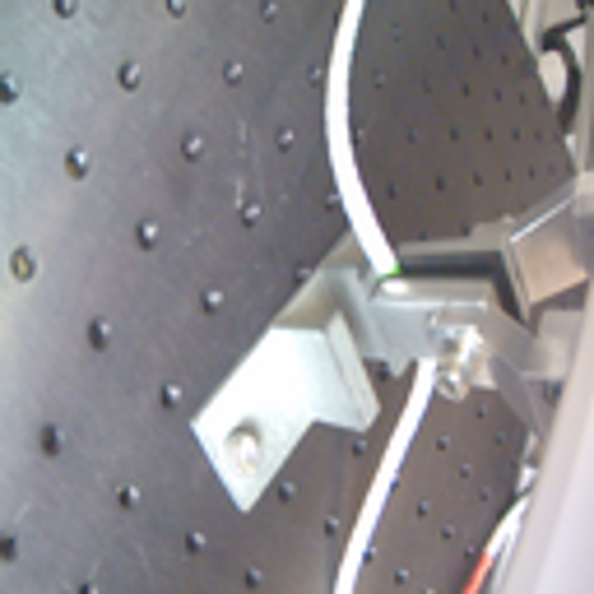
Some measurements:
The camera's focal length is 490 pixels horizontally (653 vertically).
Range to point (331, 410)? 15.4 cm, roughly.
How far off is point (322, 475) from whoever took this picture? It's roughly 16.9 cm from the lens.
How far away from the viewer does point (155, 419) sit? The camera is 13.2 cm from point (155, 419).
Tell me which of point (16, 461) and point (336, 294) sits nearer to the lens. Point (16, 461) is closer to the camera.
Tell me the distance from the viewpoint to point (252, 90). Roughly 15.4 cm from the viewpoint.
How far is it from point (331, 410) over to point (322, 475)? Estimated: 2.6 cm.
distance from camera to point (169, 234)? Approximately 13.6 cm.
